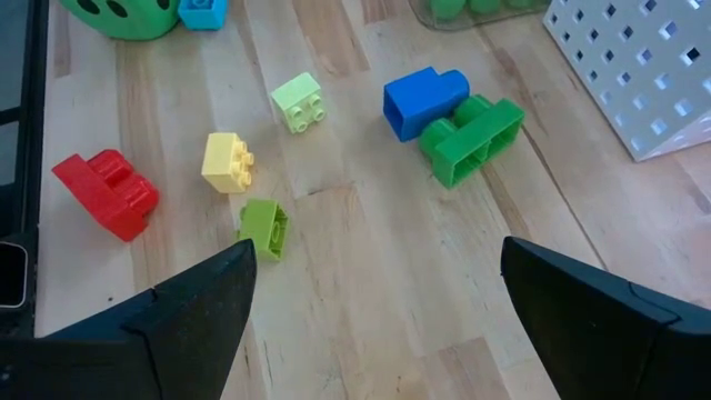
* **the spot at (118, 120) camera distance:** 12 in.
* **farther from camera (the spot at (364, 341) vs the spot at (493, 17)):** The spot at (493, 17).
* **shallower of the spot at (580, 216) and the spot at (37, 187):** The spot at (580, 216).
